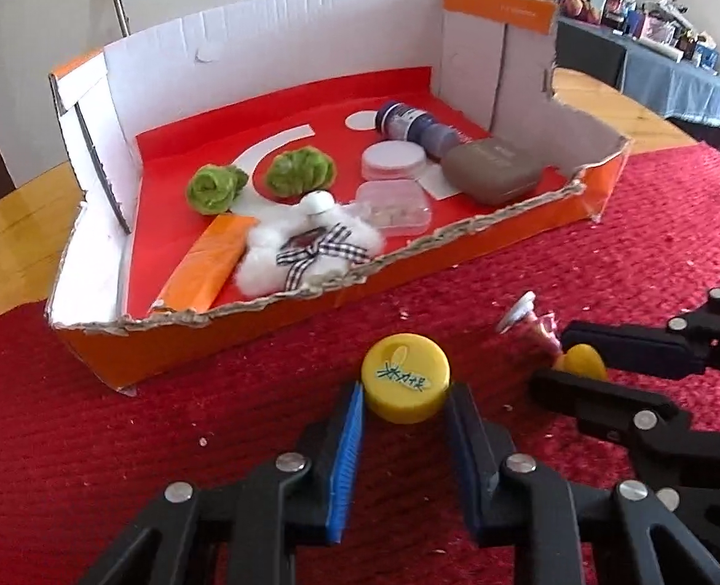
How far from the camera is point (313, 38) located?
0.793 ft

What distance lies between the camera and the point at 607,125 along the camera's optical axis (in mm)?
163

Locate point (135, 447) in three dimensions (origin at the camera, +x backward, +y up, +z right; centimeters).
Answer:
(-11.7, -5.8, -8.8)

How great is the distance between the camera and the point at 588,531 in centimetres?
5.6

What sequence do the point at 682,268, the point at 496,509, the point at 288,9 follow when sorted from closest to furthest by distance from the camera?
1. the point at 496,509
2. the point at 682,268
3. the point at 288,9

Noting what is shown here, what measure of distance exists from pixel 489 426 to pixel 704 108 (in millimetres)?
1440

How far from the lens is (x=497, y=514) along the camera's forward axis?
0.06 metres

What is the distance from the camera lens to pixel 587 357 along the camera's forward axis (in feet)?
0.37

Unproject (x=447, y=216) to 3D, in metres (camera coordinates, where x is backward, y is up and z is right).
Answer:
(-0.186, 0.039, 0.044)

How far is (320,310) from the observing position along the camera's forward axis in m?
0.14

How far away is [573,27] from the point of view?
2.269ft

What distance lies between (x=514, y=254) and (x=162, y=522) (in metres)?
0.17

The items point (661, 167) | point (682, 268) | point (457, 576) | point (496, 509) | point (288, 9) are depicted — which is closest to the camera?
point (496, 509)

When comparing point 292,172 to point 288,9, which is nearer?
point 292,172

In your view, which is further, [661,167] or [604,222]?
[661,167]

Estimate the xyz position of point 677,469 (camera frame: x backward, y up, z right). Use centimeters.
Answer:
(-6.3, -4.6, 8.0)

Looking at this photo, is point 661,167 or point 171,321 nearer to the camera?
point 171,321

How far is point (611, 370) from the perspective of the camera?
12.8 cm

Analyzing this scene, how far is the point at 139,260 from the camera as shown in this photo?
0.593 feet

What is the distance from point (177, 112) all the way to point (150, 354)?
207 millimetres

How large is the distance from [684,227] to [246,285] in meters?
0.27
